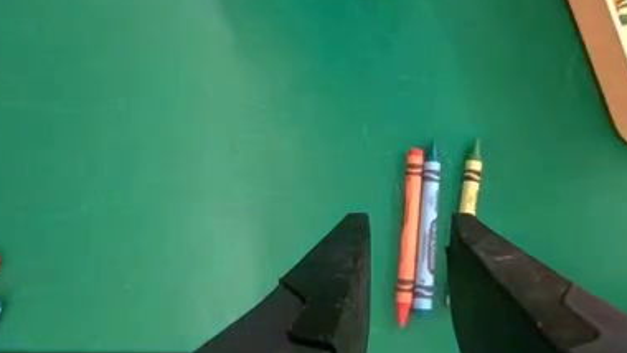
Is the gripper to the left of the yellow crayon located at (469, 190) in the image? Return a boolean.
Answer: true
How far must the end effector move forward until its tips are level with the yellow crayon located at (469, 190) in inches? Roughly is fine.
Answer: 7 inches
